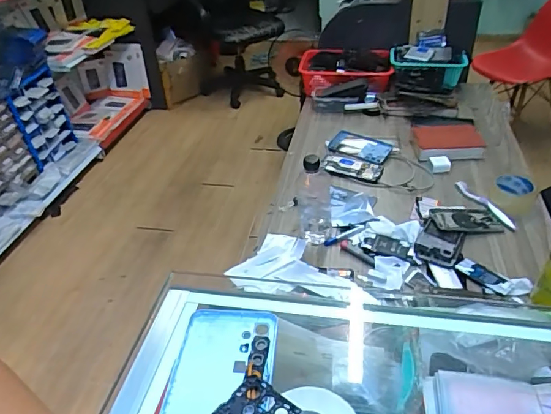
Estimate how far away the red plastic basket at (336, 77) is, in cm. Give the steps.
Opposite edges: (299, 72), (393, 67)
Physical size ~ 29.9 cm
Apparent size = sqrt((393 - 299)**2 + (72 - 67)**2) = 94 px
Focal length ~ 450 px
Distance = focal length * physical size / apparent size = 450 * 29.9 / 94 = 143.1 cm
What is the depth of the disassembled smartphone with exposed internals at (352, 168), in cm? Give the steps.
Opposite edges: (322, 161), (382, 175)
Physical size ~ 15.0 cm
Apparent size = sqrt((382 - 322)**2 + (175 - 161)**2) = 62 px
Distance = focal length * physical size / apparent size = 450 * 15.0 / 62 = 108.9 cm
